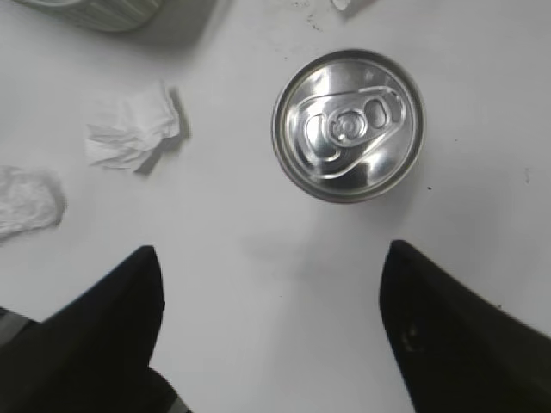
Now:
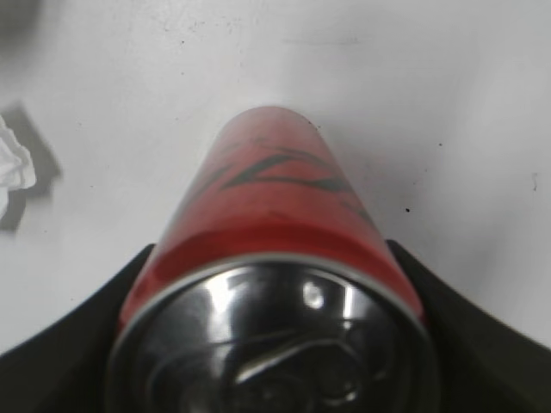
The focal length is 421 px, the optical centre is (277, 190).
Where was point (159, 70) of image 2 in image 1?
[268, 73]
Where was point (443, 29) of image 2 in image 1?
[457, 62]
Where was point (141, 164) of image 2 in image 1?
[244, 135]
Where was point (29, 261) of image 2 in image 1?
[153, 198]
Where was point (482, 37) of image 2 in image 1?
[484, 69]
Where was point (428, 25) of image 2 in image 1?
[447, 59]
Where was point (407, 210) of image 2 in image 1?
[429, 188]
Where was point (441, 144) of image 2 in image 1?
[455, 141]
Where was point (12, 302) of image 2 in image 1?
[132, 230]
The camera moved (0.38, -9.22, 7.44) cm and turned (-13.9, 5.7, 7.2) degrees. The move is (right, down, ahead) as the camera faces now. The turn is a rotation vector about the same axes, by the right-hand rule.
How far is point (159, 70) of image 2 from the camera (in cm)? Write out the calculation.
Match in image 1: (268, 73)
Lens distortion: small
Without the rotation = (268, 73) rotated by (13.9, -5.7, -7.2) degrees = (199, -44)
Disparity in y = -44 - 70 = -114 px
Pixels from centre = -44 - 190 = -234 px
Depth = (focal length * move down - pixels from centre * move ahead) / disparity = (421 * (-9.22) - (-234) * 7.44) / (-114) = (-3881.62 - (-1740.96)) / (-114) = -2140.66 / (-114) = 18.8 cm
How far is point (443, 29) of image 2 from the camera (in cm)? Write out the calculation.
Match in image 1: (457, 62)
Lens distortion: small
Without the rotation = (457, 62) rotated by (13.9, -5.7, -7.2) degrees = (402, -75)
Disparity in y = -75 - 29 = -104 px
Pixels from centre = -75 - 190 = -265 px
Depth = (focal length * move down - pixels from centre * move ahead) / disparity = (421 * (-9.22) - (-265) * 7.44) / (-104) = (-3881.62 - (-1971.6)) / (-104) = -1910.02 / (-104) = 18.4 cm
